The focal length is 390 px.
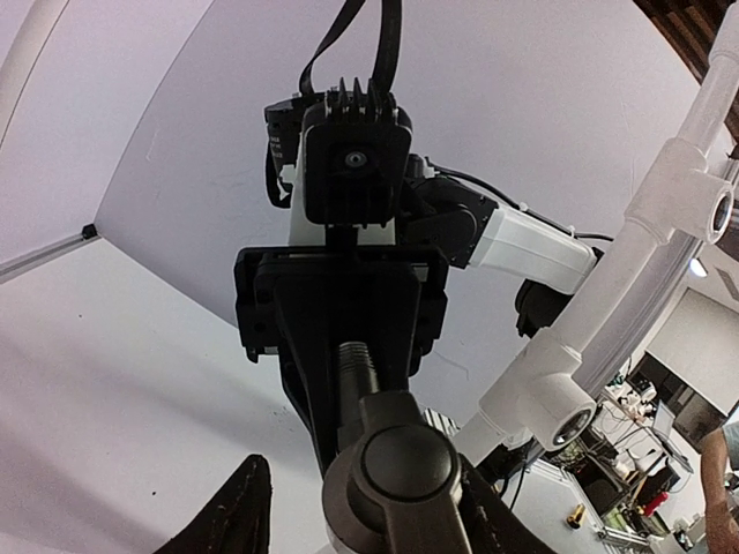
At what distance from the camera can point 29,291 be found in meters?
0.382

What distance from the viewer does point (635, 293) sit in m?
0.697

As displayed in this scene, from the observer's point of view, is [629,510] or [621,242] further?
[629,510]

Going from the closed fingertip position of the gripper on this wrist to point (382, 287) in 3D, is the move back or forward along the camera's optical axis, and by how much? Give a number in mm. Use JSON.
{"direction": "forward", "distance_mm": 72}

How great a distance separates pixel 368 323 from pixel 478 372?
25.25 inches

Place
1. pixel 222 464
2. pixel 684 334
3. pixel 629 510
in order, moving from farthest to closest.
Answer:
pixel 684 334 > pixel 629 510 > pixel 222 464

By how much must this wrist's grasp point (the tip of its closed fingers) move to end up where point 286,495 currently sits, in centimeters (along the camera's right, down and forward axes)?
(-8.5, 20.9, 30.5)

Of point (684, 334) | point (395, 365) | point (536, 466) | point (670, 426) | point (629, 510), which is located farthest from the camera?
point (684, 334)

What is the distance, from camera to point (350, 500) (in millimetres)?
65

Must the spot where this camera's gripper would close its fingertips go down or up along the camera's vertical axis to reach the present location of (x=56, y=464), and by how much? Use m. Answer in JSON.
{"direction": "down", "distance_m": 0.121}

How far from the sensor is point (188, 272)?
2.136ft

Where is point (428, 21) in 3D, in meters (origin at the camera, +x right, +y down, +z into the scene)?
(0.111, -0.403, 0.542)

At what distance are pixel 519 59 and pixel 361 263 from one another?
0.586 metres

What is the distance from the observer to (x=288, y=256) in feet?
0.583

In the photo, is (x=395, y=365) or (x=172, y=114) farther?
(x=172, y=114)

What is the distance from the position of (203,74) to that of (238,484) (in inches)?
25.67

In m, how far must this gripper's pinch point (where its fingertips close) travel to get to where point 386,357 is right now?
0.057

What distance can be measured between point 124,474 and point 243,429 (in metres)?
0.179

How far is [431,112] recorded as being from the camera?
589 millimetres

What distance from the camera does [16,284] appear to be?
372 mm

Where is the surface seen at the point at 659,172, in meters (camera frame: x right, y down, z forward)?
(0.174, -0.057, 0.178)

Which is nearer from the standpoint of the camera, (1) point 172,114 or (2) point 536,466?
(1) point 172,114

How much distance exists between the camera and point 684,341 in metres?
4.158

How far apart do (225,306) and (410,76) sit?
19.68 inches

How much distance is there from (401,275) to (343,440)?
77 mm

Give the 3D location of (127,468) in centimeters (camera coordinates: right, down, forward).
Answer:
(-22.4, 19.0, 30.0)

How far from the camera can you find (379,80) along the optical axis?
0.408 feet
